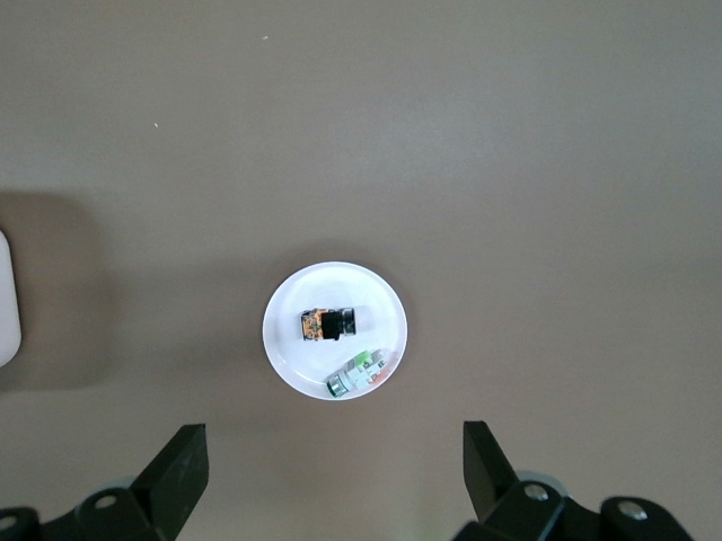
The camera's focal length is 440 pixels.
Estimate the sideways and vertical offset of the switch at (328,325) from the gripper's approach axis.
Move 2.8 centimeters to the left and 4.9 centimeters down.
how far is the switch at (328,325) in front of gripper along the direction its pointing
37.2 centimeters from the fingertips.
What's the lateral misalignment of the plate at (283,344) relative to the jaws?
Maybe 9.0 centimeters to the left.
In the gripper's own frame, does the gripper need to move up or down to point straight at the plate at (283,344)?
To aim directly at the plate at (283,344), the end effector must shift, in its own frame, down.
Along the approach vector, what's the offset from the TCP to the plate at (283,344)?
40.3 centimeters ahead.
